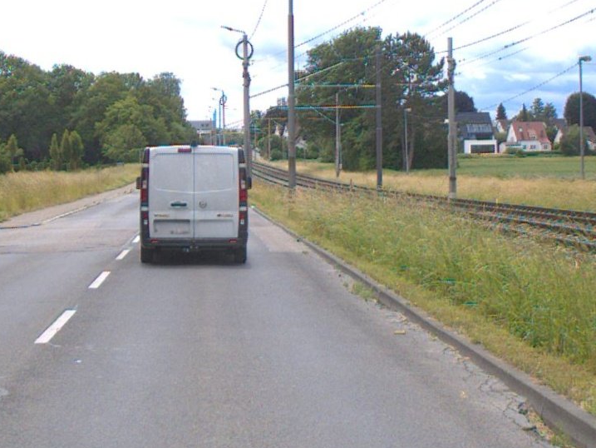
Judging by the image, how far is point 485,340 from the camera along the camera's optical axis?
11703mm

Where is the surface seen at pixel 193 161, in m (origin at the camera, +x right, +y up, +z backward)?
(-1.72, 0.97, -21.90)

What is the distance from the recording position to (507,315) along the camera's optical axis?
1294 centimetres

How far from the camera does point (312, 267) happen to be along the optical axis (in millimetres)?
22355

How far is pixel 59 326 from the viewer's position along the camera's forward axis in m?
13.6

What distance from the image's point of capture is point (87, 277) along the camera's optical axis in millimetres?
19725

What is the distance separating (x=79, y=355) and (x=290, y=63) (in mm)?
29786

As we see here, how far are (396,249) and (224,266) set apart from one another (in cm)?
422

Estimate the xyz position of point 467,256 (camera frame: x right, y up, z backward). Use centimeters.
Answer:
(185, -34, -1480)

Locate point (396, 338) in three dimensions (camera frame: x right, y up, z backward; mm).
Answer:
(938, -1031, -12861)

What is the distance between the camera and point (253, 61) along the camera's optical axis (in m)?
74.5

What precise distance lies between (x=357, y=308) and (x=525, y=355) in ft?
17.1

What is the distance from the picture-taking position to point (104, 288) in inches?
714

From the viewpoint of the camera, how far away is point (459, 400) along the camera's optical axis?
30.6 ft

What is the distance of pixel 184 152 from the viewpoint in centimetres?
2189

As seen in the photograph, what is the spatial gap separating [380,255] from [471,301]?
7695mm
